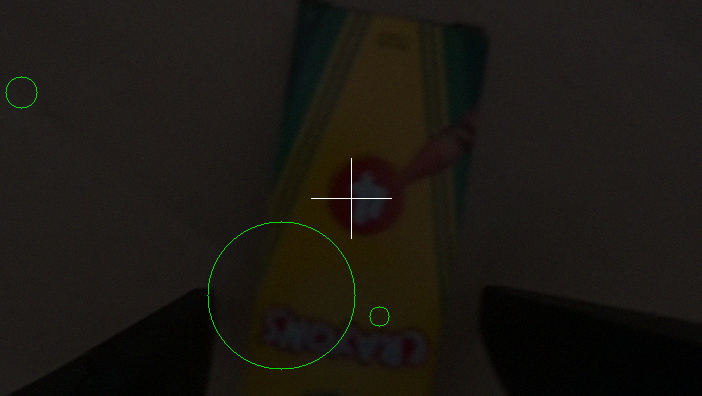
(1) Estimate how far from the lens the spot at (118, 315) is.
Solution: 11.0 cm
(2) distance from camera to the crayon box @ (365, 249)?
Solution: 9.9 cm
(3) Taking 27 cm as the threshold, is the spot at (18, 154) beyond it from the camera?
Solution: no
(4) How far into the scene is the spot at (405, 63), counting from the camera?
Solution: 10.1 cm
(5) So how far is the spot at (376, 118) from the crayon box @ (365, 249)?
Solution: 2.5 cm
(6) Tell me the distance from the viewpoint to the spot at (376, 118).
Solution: 10.0 cm
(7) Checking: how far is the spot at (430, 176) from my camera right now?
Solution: 10.1 cm
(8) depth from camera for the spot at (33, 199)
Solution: 10.8 cm
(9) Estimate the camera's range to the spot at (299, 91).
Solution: 9.9 cm
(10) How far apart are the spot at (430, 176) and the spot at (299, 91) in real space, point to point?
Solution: 2.9 cm
